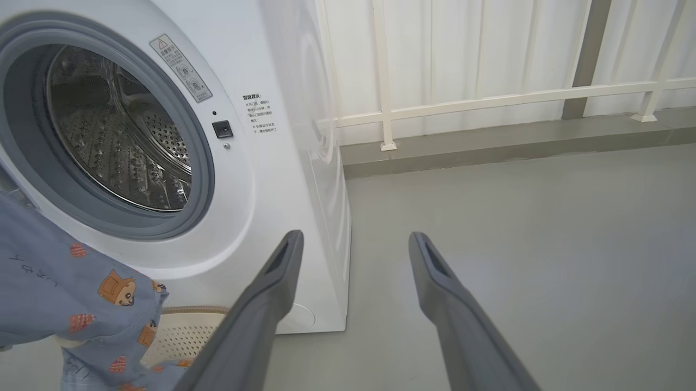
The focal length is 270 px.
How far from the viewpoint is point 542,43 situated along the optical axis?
0.977 metres

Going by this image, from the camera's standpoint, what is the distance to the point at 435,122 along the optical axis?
1.209 meters

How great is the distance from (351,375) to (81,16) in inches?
24.87

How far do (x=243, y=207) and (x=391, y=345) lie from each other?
37.8 cm

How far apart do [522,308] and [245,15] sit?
665 millimetres

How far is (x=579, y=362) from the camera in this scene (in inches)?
16.91

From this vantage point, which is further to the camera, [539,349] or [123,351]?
[539,349]

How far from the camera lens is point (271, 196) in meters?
0.363

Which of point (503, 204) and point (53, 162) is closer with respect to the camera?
point (53, 162)

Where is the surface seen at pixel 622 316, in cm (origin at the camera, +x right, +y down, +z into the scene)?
(52.1, 23.0, 47.7)

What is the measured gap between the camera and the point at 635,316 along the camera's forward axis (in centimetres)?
47.2

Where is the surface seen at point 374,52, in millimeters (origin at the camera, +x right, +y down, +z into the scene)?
(106, -535, 1003)

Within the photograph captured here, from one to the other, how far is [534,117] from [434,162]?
53.8 cm

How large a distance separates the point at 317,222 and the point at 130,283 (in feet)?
0.798

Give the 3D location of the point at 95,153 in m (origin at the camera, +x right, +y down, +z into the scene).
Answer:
(-0.463, -0.077, 0.482)

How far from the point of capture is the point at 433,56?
101.7 cm

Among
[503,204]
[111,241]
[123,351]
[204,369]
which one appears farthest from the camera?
[503,204]

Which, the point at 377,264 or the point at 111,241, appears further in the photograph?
the point at 377,264

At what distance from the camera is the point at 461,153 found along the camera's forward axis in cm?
105.6

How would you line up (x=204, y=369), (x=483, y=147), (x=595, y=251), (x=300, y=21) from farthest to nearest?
(x=483, y=147)
(x=595, y=251)
(x=300, y=21)
(x=204, y=369)

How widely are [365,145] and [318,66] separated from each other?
700mm

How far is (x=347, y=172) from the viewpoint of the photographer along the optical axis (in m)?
1.091

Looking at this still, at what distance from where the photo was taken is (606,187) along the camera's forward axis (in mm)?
810
